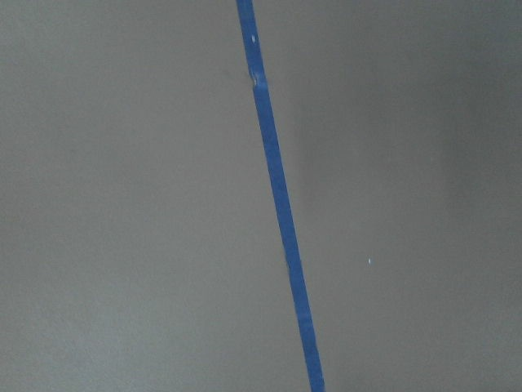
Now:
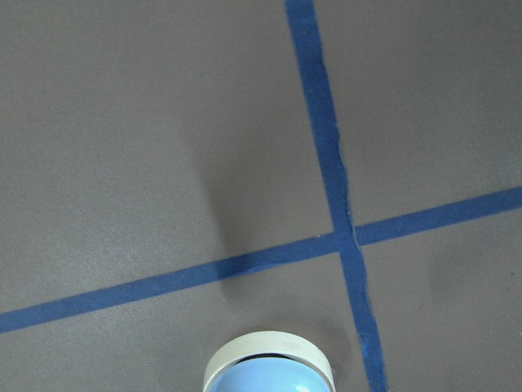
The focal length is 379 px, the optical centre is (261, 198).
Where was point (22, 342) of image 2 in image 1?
out of view
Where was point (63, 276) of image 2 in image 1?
out of view
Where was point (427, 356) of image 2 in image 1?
out of view
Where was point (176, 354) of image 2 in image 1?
out of view
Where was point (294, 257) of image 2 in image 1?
out of view
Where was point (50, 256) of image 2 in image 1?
out of view
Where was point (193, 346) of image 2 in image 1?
out of view
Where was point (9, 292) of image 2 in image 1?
out of view
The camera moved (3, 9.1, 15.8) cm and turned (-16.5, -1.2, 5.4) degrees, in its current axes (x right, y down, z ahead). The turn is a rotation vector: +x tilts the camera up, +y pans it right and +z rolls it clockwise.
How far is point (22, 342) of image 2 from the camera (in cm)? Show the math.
In image 1: out of view, so can't triangulate
Depth ≈ 18.9 cm
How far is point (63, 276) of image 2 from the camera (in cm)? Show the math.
In image 1: out of view, so can't triangulate
Depth ≈ 17.8 cm
